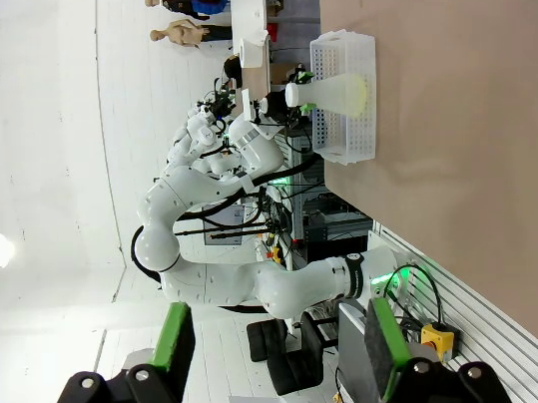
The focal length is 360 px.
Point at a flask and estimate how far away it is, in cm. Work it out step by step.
Location: (341, 92)
Opposite edges: (285, 96), (367, 96)
Size in the image = 367 - 285 = 82 px
True size ~ 17.6 cm
Distance from the camera = focal length * true size / size in the image = 360 * 17.6 / 82 = 77.3 cm
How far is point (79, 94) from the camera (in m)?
4.184
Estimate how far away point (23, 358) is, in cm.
350.2
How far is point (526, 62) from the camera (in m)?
0.334
